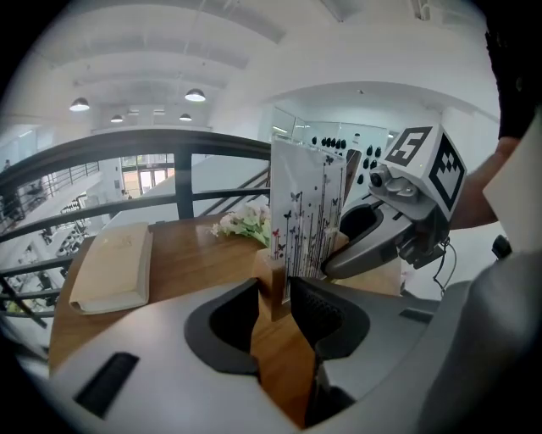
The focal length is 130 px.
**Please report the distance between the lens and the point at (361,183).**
It's about 2.837 m away.

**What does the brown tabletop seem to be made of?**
Wood

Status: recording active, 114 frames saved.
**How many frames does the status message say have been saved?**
The status message says 114 frames have been saved.

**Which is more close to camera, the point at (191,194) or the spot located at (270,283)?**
The nearer one is the spot located at (270,283).

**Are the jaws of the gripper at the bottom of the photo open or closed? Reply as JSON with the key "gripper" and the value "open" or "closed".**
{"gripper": "open"}

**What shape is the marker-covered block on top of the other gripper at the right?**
The marker-covered block is shaped like a cube.

